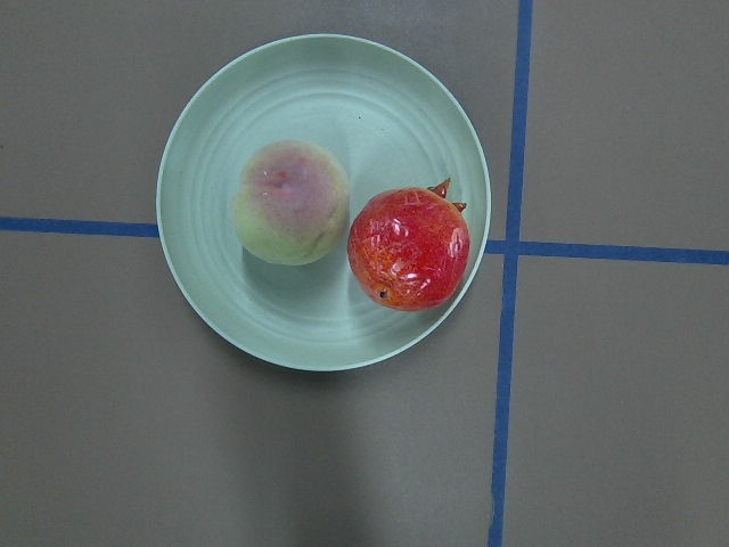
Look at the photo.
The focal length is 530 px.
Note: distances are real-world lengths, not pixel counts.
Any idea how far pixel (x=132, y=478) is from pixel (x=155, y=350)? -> From pixel (x=132, y=478) to pixel (x=155, y=350) it is 9.9 cm.
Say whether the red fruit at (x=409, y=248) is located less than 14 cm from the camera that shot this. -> no
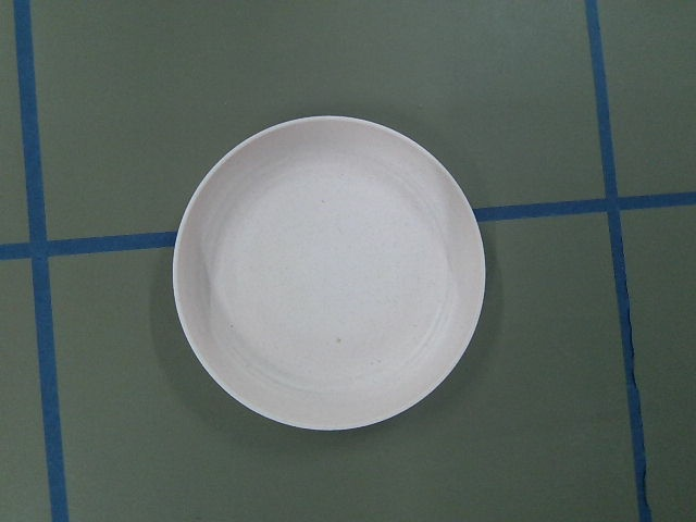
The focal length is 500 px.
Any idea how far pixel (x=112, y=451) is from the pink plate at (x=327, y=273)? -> From pixel (x=112, y=451) to the pink plate at (x=327, y=273) it is 18.1 cm.
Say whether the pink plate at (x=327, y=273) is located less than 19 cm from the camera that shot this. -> no
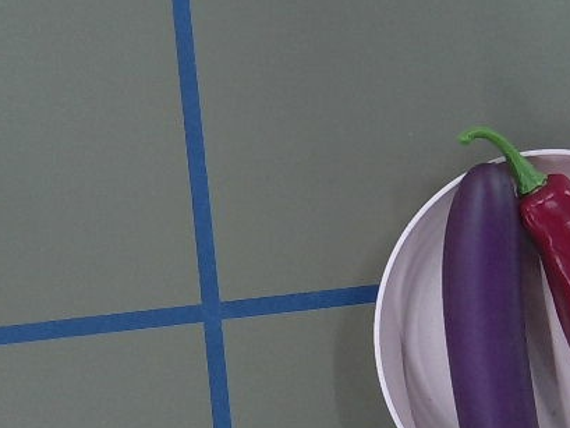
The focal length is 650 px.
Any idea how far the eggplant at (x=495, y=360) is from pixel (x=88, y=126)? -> From the eggplant at (x=495, y=360) to pixel (x=88, y=126) it is 25.7 cm.
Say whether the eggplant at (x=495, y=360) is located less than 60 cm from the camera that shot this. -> yes
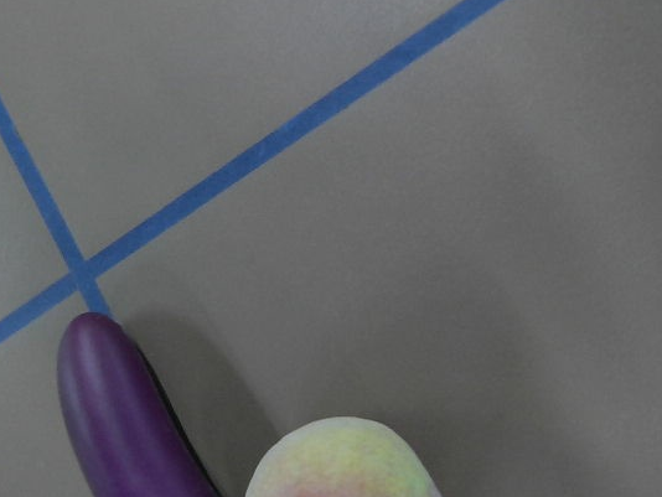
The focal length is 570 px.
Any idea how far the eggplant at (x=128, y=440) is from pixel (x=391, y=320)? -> From the eggplant at (x=128, y=440) to pixel (x=391, y=320) it is 11.8 cm.
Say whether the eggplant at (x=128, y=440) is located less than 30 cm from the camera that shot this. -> yes
